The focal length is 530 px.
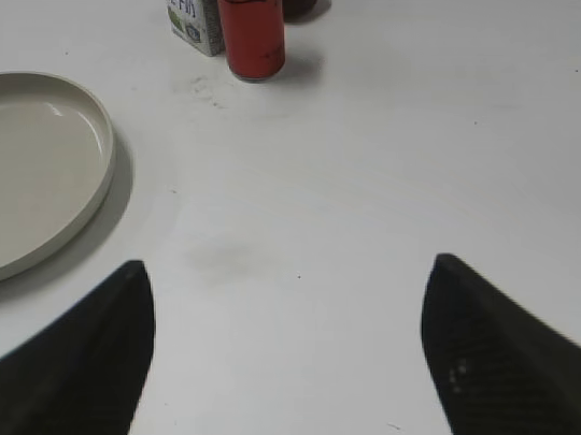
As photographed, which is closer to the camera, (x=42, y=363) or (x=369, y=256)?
(x=42, y=363)

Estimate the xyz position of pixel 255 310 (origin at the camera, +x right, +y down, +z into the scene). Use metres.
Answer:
(-0.023, 0.063, 0.359)

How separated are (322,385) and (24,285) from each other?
0.220 metres

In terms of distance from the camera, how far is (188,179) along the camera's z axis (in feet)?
1.404

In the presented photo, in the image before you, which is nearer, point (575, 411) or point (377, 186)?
point (575, 411)

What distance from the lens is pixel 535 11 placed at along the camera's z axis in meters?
0.530

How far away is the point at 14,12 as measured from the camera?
0.570 meters

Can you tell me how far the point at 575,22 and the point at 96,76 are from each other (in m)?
0.473

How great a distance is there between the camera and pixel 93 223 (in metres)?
0.408

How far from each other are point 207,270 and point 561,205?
10.49 inches

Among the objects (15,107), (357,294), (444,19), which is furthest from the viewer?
(444,19)

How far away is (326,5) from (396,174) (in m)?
0.236

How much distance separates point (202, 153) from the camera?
444 millimetres

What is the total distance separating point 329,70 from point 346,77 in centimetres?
1.9

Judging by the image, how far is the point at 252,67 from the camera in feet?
1.565

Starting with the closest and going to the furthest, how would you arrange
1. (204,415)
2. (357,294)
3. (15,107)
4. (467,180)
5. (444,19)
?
(204,415) < (357,294) < (467,180) < (15,107) < (444,19)

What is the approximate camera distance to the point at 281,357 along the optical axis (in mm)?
341

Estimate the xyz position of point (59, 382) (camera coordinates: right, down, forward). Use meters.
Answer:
(-0.033, 0.023, 0.077)

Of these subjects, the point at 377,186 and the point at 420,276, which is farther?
the point at 377,186

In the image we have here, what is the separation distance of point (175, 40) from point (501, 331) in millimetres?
509

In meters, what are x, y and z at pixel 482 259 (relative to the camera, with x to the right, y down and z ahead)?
(0.135, 0.029, 0.373)

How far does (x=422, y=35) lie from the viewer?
1.697ft

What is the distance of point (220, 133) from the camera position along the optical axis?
455mm
